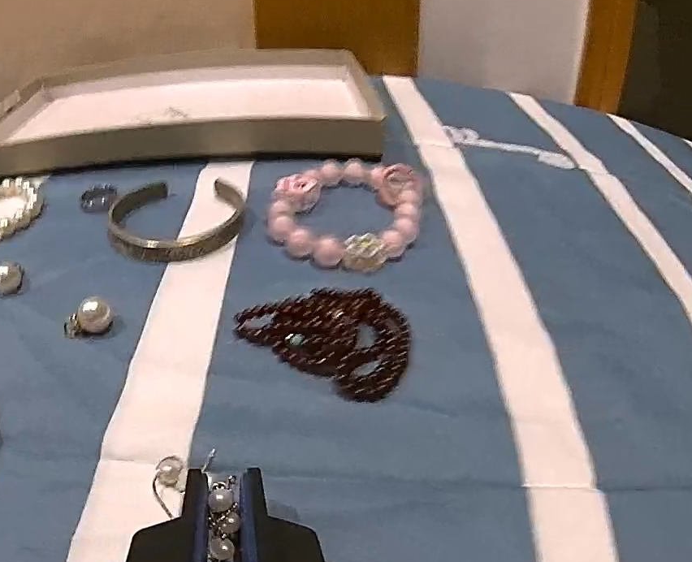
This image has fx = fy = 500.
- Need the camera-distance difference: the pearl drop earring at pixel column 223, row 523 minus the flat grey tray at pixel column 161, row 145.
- about -16.3cm
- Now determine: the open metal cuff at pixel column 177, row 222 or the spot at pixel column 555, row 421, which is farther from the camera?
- the open metal cuff at pixel column 177, row 222
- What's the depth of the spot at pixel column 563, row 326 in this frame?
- about 20.2cm
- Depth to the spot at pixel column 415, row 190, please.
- about 25.5cm
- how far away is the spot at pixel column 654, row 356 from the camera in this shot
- about 19.6cm
